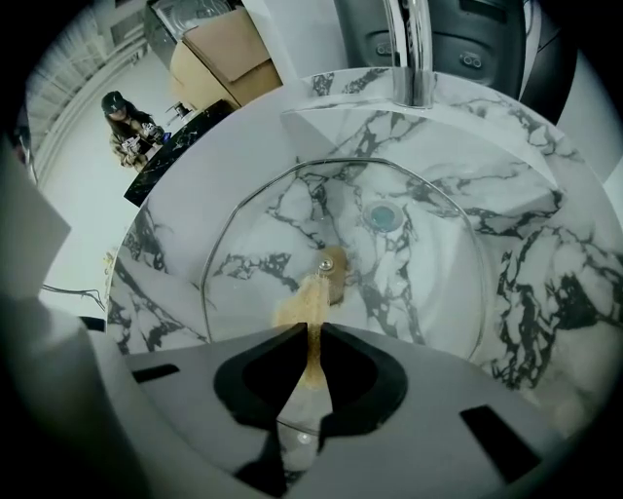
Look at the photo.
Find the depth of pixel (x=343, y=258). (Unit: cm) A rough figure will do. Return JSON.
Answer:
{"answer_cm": 19}
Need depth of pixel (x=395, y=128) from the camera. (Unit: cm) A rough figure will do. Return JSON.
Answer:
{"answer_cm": 12}
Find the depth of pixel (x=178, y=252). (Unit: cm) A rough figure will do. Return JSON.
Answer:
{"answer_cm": 18}
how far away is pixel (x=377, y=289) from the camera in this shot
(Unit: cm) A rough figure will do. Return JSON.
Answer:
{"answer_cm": 16}
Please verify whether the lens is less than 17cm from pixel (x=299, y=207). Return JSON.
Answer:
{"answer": false}
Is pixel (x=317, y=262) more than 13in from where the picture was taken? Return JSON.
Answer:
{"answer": false}
